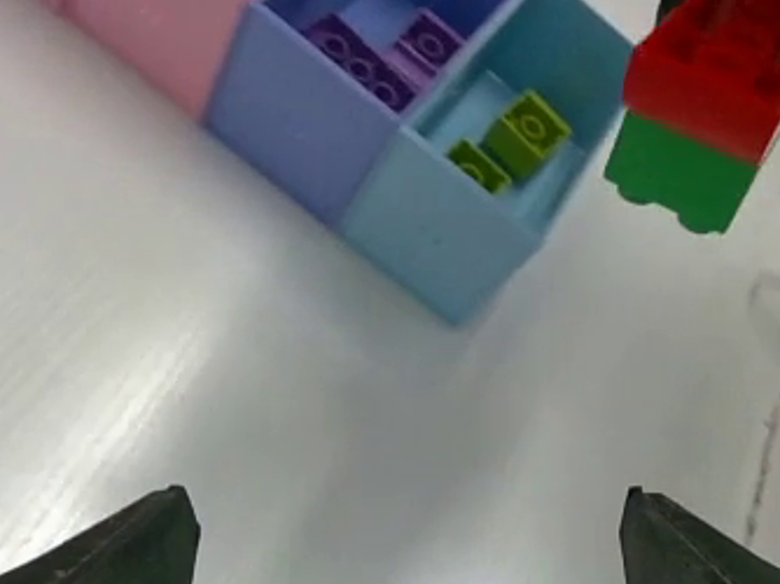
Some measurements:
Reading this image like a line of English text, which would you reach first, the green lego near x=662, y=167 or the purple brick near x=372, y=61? The purple brick
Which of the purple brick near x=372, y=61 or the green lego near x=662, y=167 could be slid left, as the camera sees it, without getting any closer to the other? The purple brick
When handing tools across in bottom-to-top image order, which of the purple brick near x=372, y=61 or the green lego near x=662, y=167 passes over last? The purple brick
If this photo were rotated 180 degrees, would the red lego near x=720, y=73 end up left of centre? Yes
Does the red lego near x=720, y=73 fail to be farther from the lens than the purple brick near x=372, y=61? Yes
